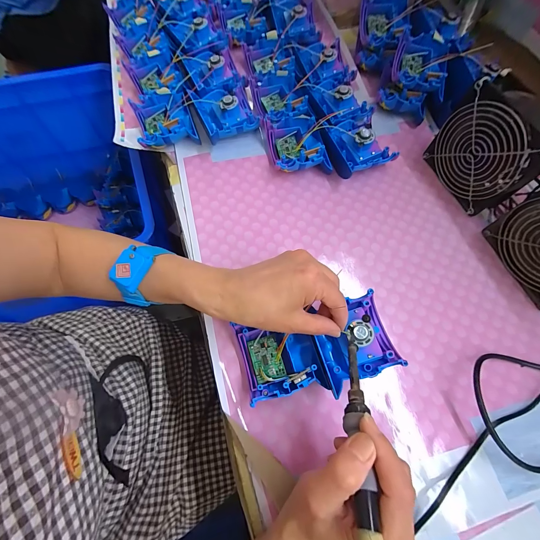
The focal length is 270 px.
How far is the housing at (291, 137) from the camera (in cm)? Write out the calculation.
Opposite edges: (263, 119), (332, 170)
Actual span ≈ 12.3 cm
Span in pixels = √((332 - 263)² + (170 - 119)²) = 86 px
Distance = focal length · actual span / span in pixels = 270 · 12.3 / 86 = 38.6 cm
